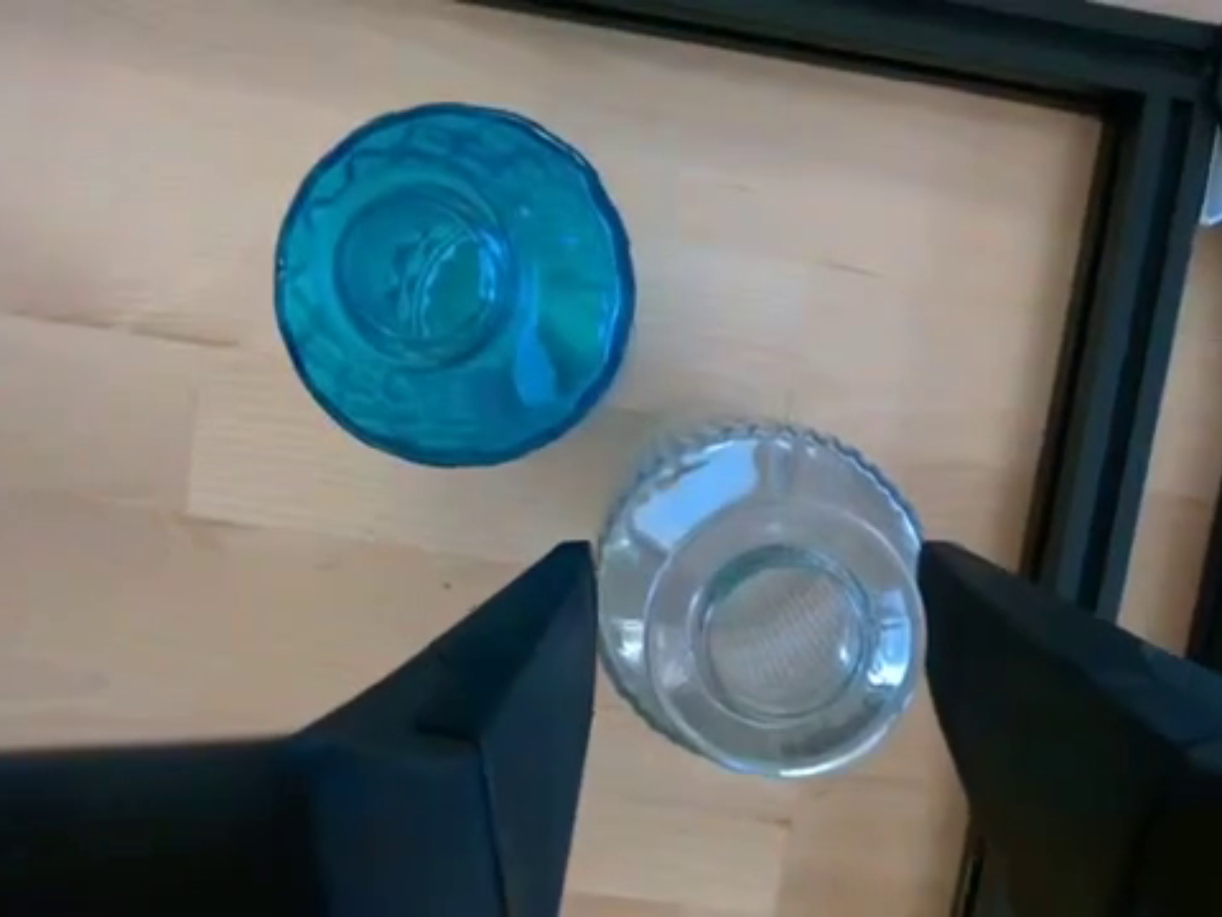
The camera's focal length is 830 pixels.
Tell me how wide the teal vase is. Answer in millimeters.
=> 61mm
Let me know the depth of the black frame rail. Answer in millimeters.
=> 220mm
Depth of the teal vase from the viewer? Answer in millimeters.
=> 137mm
